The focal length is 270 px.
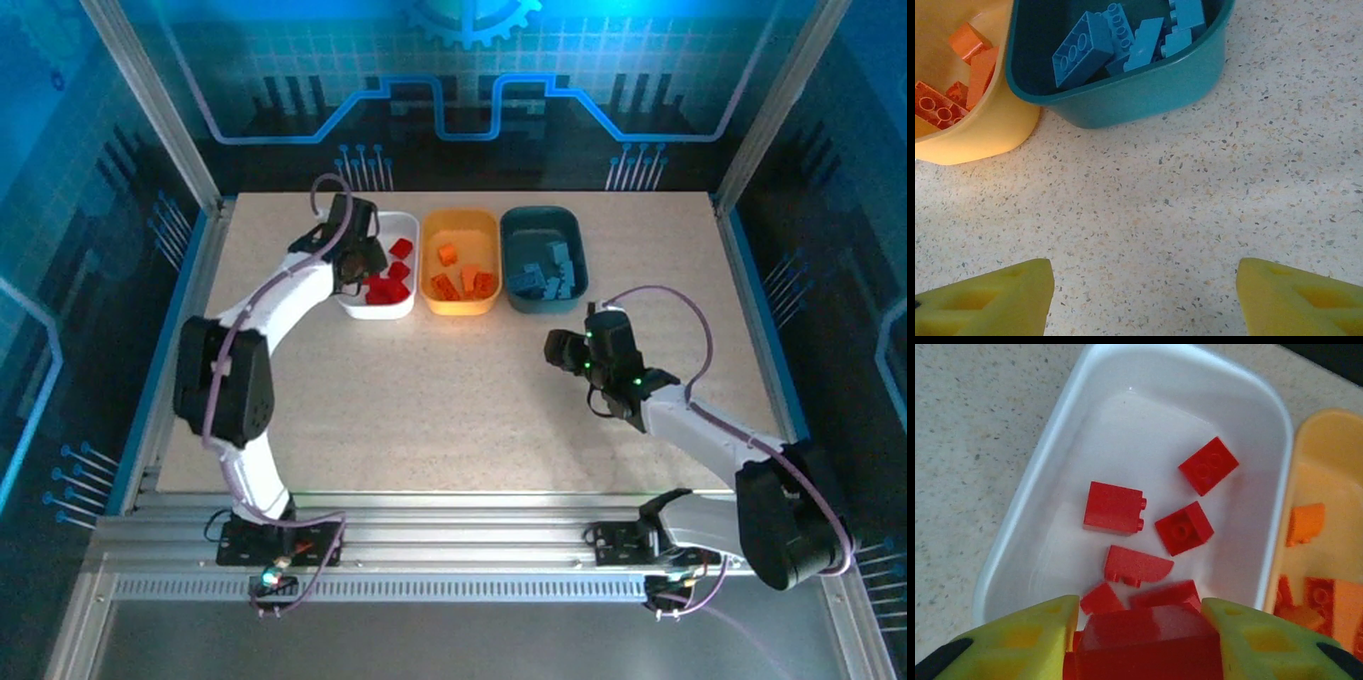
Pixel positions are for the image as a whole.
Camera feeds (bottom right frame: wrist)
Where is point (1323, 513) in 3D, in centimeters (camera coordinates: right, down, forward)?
(16.0, 0.1, 23.4)

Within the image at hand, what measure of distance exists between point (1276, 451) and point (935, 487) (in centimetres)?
25.9

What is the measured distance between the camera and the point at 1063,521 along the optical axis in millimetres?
214

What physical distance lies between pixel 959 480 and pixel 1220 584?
22.2cm

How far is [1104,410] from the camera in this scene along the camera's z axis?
0.769 feet

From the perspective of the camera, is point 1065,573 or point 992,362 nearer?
point 1065,573

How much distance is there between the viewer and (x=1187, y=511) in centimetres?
21.4

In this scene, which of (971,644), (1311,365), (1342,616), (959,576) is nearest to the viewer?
(971,644)

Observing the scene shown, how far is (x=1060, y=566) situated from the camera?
206 mm

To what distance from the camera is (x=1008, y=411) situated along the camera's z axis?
22.3cm

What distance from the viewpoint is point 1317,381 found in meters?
0.308

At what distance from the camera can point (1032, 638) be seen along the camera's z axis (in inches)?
2.74

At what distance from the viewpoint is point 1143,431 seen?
24.2 centimetres

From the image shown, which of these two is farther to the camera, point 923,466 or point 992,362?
point 992,362

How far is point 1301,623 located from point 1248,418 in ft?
0.542

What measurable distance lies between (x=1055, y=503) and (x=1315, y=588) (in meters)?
0.236

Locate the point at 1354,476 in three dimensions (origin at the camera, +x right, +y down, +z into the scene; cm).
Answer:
(21.0, -3.5, 26.3)
